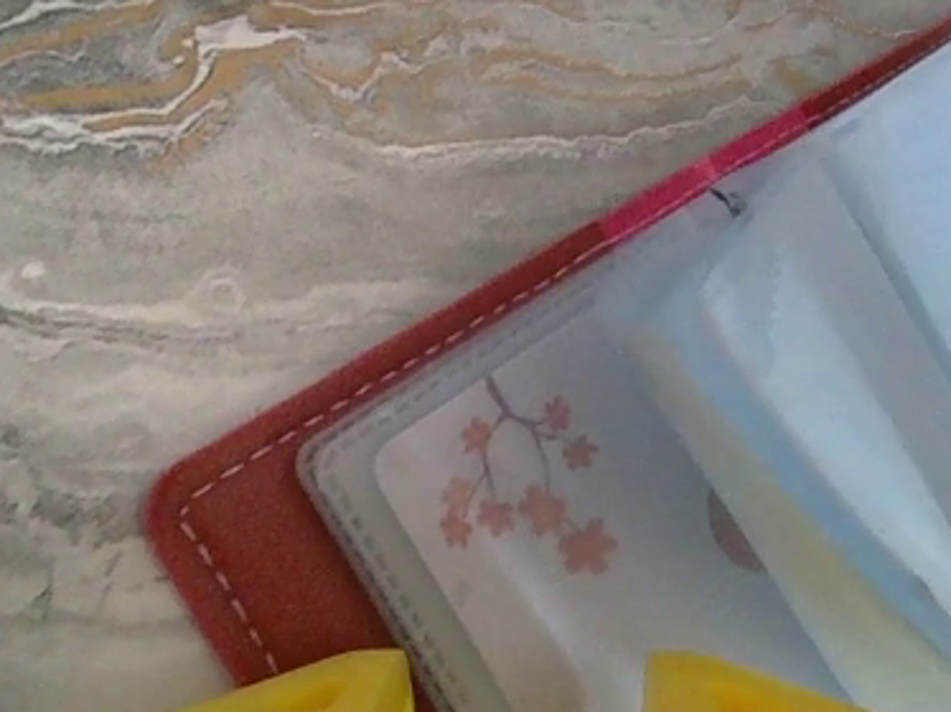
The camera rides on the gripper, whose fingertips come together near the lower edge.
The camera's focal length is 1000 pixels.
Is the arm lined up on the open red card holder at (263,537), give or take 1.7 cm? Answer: no
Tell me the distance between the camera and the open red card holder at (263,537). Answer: The camera sees the open red card holder at (263,537) at a depth of 9.3 cm.
